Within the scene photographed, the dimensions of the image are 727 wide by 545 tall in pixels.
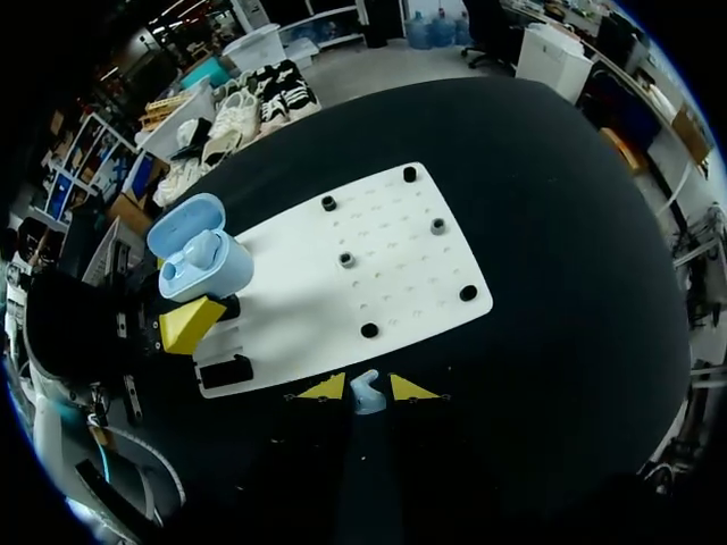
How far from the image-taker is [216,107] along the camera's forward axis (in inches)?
26.88

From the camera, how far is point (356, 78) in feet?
4.75

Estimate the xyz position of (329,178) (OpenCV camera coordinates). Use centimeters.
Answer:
(-4.1, -11.3, 23.6)

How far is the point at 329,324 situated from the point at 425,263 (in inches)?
3.57

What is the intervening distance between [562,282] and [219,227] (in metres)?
0.27

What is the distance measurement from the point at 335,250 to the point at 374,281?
0.144 ft

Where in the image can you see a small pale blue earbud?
(366,396)

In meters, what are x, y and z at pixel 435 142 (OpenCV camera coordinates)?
(0.075, -0.161, 0.229)

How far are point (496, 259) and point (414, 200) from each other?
91 mm

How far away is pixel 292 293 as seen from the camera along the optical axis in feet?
0.66

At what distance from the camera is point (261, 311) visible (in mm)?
202

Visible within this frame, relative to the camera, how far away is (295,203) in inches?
9.21

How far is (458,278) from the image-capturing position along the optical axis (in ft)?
0.60

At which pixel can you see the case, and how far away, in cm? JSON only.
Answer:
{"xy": [202, 263], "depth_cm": 8.4}

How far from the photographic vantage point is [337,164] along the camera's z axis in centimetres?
24.0

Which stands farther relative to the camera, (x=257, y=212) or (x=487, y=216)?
(x=257, y=212)

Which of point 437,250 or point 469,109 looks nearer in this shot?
point 437,250

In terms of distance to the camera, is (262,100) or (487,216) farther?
(262,100)

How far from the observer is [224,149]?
1.751 ft
